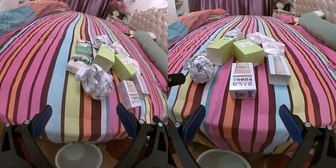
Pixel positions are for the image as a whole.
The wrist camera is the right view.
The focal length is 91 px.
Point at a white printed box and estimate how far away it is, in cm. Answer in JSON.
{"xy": [242, 80], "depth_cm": 17.1}
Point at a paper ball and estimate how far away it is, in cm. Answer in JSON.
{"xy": [199, 69], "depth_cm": 18.1}
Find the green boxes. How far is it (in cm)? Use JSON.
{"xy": [248, 52], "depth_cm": 21.3}
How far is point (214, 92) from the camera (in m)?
0.193
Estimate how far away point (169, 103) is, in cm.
18.0
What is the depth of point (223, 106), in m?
0.174
